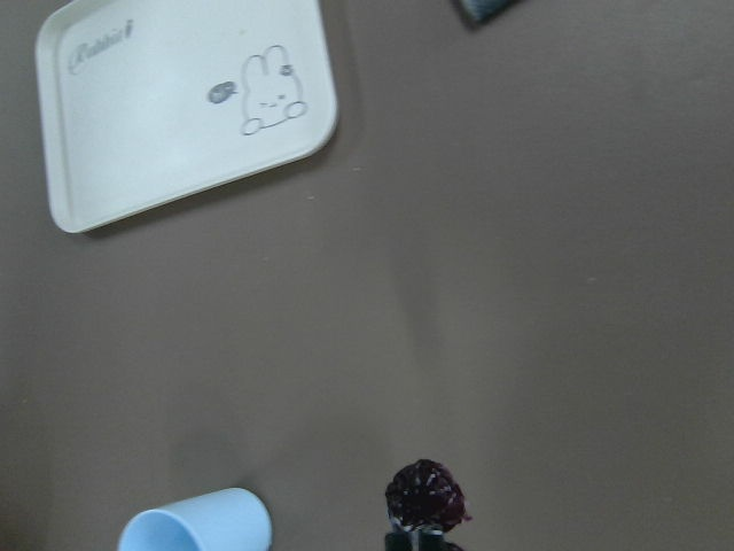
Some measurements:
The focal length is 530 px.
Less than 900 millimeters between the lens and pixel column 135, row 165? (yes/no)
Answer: yes
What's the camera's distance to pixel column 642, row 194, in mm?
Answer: 307
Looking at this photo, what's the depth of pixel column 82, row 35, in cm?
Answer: 50.1
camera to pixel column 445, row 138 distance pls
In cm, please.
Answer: 35.4
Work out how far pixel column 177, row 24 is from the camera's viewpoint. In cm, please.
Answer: 45.5
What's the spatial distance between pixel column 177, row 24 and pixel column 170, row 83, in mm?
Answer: 51
